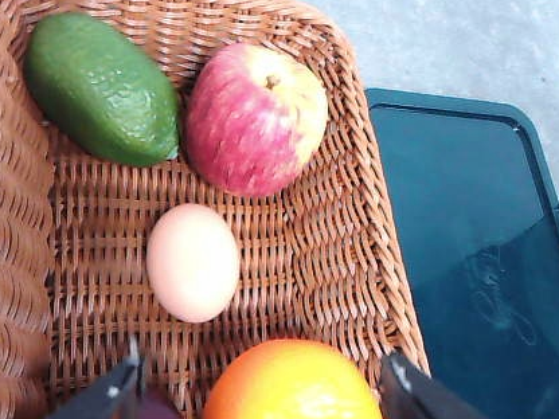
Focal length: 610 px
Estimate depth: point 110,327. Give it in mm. 288
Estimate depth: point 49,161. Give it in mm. 308
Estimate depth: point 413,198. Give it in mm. 409
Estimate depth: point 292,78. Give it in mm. 309
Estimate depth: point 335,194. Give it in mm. 333
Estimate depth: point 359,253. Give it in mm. 313
